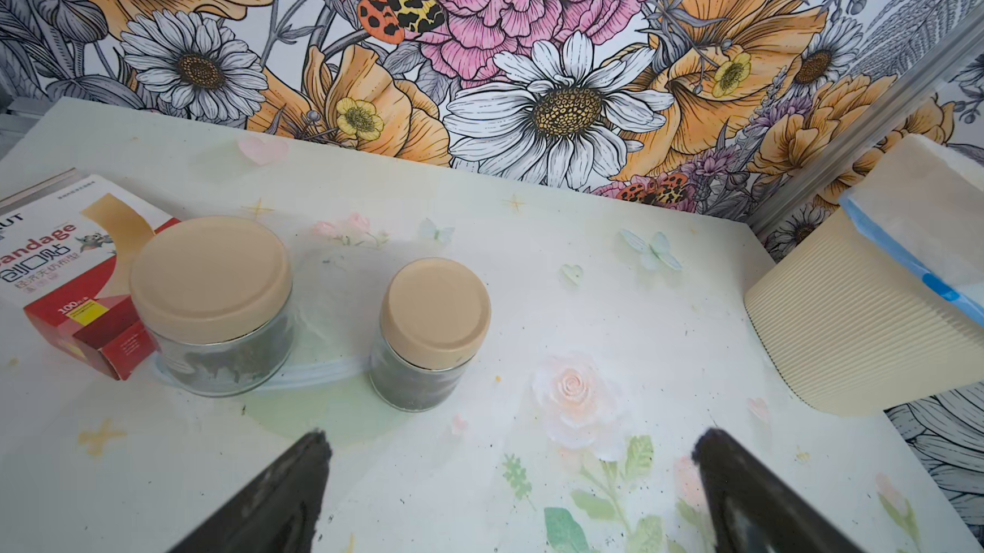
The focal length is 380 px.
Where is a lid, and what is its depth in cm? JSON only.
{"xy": [211, 282], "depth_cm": 23.8}
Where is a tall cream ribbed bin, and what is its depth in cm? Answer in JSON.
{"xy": [867, 343], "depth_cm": 46.9}
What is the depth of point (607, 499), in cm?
35.2
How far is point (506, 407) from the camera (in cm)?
37.0
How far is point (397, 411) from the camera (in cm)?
33.1
